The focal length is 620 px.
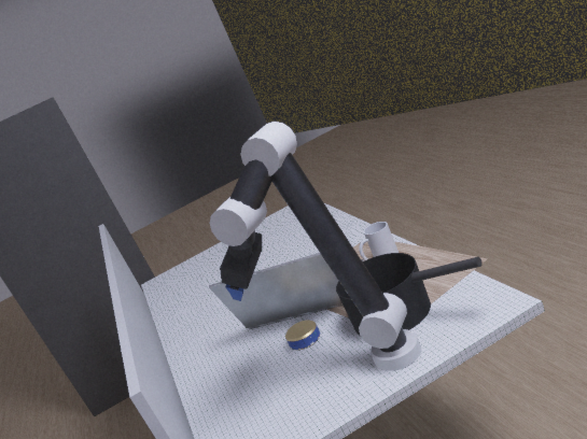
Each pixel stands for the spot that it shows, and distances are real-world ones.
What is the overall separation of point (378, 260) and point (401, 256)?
6.4cm

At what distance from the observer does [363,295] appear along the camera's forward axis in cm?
126.4

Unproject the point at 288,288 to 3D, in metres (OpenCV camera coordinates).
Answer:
(-0.014, 0.180, 1.603)

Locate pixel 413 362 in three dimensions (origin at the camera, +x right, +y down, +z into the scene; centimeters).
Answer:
(25.0, 29.9, 129.4)

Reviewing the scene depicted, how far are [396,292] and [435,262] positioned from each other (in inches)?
12.39

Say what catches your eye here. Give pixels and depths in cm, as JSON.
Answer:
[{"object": "can", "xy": [303, 335], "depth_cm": 151.8}, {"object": "mug", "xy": [378, 240], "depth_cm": 172.0}, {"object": "laptop", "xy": [283, 292], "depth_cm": 161.3}]

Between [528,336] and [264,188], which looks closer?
[264,188]

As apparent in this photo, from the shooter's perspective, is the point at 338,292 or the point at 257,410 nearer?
the point at 257,410

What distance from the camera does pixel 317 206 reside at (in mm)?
1223

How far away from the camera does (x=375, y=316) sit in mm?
1260

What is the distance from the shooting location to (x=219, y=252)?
2444mm

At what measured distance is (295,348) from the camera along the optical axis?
1.53m

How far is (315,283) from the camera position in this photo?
1584 millimetres

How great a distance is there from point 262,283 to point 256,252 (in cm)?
28.3

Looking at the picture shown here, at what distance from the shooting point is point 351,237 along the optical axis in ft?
6.68

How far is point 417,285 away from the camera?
1.41m

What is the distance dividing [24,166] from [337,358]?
184.5 centimetres

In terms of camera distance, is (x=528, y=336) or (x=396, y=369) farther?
(x=528, y=336)
